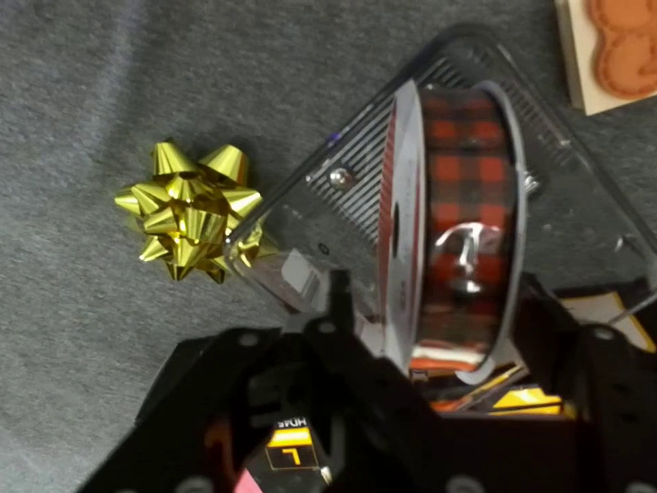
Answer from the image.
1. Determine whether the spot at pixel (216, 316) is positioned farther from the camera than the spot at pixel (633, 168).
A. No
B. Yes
B. Yes
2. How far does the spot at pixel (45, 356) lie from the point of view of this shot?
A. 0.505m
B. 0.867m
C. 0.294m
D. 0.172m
C. 0.294m
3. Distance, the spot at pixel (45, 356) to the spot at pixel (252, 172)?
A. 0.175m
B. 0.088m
A. 0.175m
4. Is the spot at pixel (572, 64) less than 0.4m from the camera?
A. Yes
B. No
A. Yes
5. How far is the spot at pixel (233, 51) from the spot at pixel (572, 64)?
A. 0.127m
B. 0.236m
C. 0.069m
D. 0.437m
A. 0.127m
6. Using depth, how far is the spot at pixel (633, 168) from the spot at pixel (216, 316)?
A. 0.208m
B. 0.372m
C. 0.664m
A. 0.208m
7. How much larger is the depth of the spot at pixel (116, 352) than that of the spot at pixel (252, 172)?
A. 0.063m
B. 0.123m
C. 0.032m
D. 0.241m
A. 0.063m
